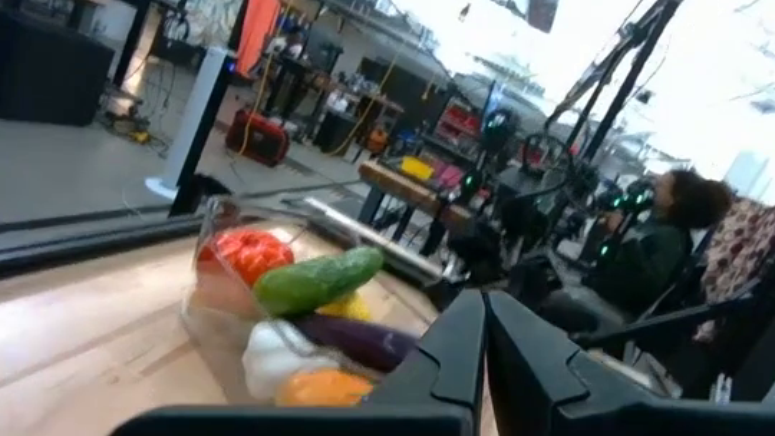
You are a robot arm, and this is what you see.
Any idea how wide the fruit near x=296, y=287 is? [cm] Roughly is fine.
Around 4 centimetres, I'd say.
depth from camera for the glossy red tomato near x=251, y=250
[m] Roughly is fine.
I'd say 0.39 metres.
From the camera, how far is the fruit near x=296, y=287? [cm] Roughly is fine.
The camera is 36 centimetres from the fruit near x=296, y=287.
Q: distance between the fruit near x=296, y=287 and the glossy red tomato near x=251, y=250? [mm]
Roughly 64 millimetres in a straight line.
